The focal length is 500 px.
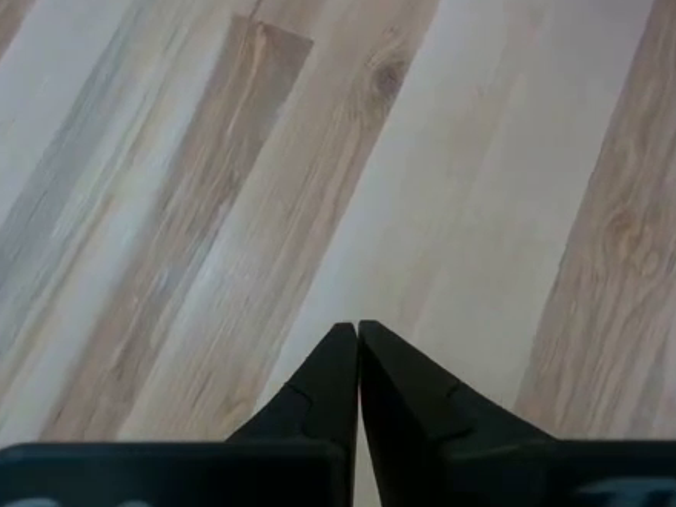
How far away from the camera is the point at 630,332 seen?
197mm

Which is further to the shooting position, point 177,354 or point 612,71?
point 612,71

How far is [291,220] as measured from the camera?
0.673ft

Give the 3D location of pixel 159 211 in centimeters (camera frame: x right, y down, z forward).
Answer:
(-7.5, -1.8, 20.5)

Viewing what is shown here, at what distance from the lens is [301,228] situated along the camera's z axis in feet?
0.671

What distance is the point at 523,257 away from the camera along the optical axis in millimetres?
203

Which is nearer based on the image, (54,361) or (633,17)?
(54,361)

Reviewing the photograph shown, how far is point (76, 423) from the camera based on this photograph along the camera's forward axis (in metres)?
0.186

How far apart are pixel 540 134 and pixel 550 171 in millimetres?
17

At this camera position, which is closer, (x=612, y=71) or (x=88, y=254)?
(x=88, y=254)

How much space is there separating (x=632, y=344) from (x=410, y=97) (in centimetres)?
13.3

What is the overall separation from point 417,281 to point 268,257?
0.061 metres

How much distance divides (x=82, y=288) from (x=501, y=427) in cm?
18.5

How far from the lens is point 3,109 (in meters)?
0.214

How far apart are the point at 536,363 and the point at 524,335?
11 mm

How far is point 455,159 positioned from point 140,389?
158 mm

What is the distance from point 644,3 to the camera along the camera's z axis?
22.8 centimetres

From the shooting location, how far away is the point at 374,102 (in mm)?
217

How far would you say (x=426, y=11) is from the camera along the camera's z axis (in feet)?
0.743

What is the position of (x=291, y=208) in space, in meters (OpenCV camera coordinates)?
(-0.020, -0.019, 0.206)

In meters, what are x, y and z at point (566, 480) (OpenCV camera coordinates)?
(0.016, 0.016, 0.036)
